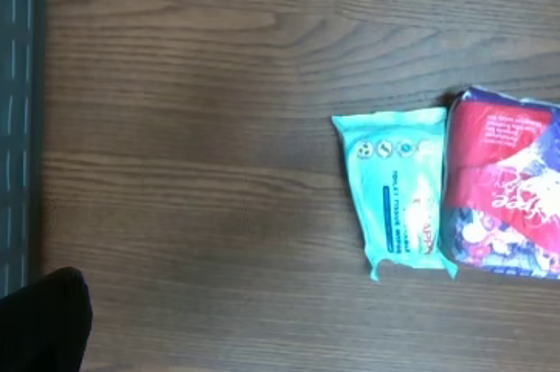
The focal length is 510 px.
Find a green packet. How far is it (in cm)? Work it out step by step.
Position in the image: (393, 140)
Opposite edges: (389, 112), (398, 263)
Apparent span = √((398 − 389)² + (263 − 112)²) = 151 px
Physical span ≈ 11.4 cm
Depth = focal length × physical span / apparent span = 510 × 11.4 / 151 = 38.5 cm
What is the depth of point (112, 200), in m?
0.396
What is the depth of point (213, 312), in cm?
39.7
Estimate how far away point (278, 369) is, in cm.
39.9
